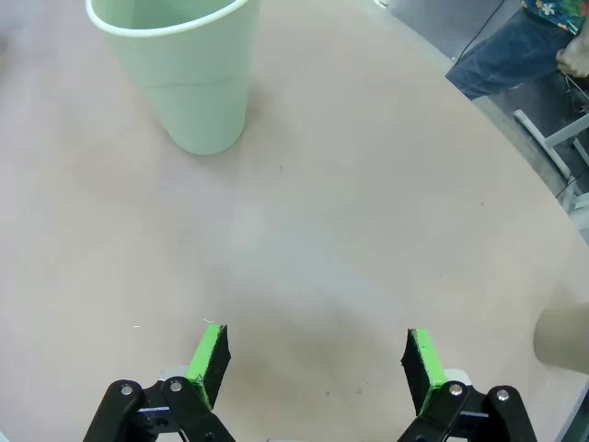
- I'm trying to figure out if the spot at (41, 251) or the mint cup near (179, 75) is closer to the camera. Which?
- the mint cup near (179, 75)
- Find the depth of the spot at (124, 164). Use cm.
- approx. 25.5 centimeters
- Judging from the image, how far is the mint cup near (179, 75) from the taupe cup near (563, 342)? Use cm.
- approx. 37.5 centimeters
- Tell me the distance between the camera and the taupe cup near (563, 342). Use cm.
- approx. 23.3 centimeters
- Length of the straight line joining the spot at (561, 284) and the spot at (118, 299)? Use cm.
- approx. 45.5 centimeters
